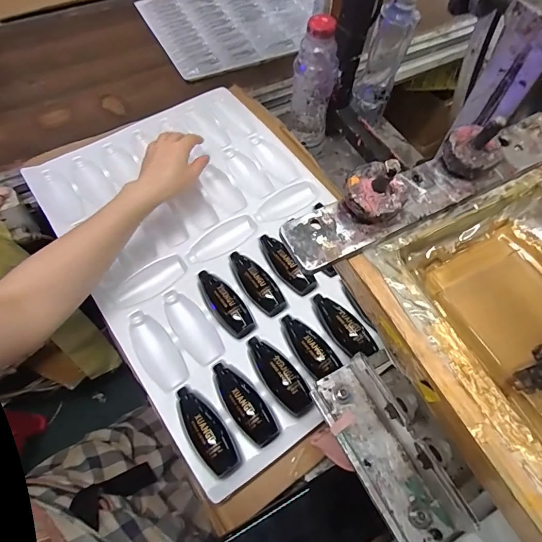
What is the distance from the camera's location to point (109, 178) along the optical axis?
618 millimetres

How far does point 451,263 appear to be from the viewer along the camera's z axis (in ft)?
0.76

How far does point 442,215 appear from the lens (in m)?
0.22

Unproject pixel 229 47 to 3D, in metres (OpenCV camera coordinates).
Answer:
(-0.095, -0.503, 0.883)

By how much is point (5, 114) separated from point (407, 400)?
0.91 m

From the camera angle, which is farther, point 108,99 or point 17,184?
point 108,99

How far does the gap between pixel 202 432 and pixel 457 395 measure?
31.0 cm

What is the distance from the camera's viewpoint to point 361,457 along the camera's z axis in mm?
307

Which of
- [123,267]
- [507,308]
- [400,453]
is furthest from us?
[123,267]

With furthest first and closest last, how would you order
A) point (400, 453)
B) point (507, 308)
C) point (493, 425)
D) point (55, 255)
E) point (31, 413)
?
point (31, 413) > point (55, 255) > point (400, 453) > point (507, 308) > point (493, 425)

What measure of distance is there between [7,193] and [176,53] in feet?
1.56

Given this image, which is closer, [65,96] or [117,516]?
[117,516]

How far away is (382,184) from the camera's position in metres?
0.20

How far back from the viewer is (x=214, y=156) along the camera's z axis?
0.64 m

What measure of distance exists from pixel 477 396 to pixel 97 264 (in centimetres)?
40.9

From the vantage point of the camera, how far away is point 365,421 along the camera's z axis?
31.8 centimetres

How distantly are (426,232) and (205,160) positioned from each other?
42.7cm

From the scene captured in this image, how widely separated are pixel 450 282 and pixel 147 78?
2.841 feet

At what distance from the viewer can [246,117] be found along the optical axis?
0.68 metres

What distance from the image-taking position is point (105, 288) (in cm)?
52.0

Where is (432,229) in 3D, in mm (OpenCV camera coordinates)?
(90, -23, 218)

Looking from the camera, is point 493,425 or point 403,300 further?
point 403,300

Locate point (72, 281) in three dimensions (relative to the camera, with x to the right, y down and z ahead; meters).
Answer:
(-0.219, 0.012, 0.432)
